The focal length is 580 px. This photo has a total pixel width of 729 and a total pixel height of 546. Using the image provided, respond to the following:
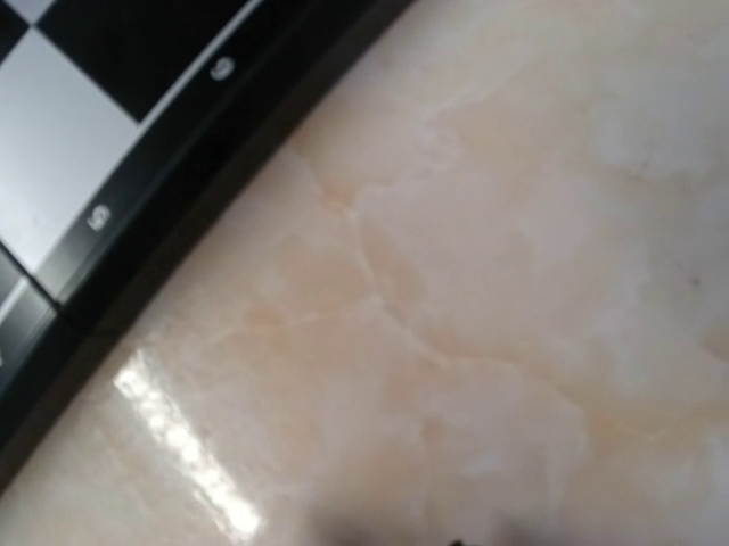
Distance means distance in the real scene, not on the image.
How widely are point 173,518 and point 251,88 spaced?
0.08 metres

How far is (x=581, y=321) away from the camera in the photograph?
0.327ft

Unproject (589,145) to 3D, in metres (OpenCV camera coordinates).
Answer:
(0.042, -0.023, 0.100)

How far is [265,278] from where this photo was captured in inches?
4.13

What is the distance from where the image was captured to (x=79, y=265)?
0.09 metres

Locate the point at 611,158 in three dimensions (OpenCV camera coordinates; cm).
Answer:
(4.6, -2.1, 9.9)

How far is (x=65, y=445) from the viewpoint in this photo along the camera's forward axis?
0.355 ft

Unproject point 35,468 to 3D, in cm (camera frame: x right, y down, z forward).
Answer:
(-6.8, 4.1, 10.9)

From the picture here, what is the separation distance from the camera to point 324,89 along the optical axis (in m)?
0.10

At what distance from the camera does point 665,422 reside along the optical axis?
0.10 metres

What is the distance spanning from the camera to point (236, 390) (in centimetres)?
10.5

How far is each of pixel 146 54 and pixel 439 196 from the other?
0.184 feet

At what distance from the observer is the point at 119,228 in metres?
0.09

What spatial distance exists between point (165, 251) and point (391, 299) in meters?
0.04

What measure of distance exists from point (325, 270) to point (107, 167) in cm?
4.2

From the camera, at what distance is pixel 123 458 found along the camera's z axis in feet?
0.35

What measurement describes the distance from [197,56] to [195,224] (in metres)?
0.03

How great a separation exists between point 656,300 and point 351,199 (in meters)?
0.06
